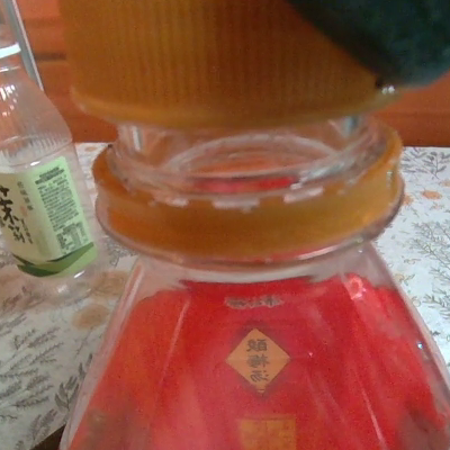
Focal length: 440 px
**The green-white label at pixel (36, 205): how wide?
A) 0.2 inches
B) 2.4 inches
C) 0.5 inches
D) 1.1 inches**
B) 2.4 inches

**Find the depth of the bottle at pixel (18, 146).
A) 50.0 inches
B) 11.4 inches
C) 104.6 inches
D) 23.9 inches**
B) 11.4 inches

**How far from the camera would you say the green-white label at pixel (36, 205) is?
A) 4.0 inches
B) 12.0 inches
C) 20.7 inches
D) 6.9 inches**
B) 12.0 inches

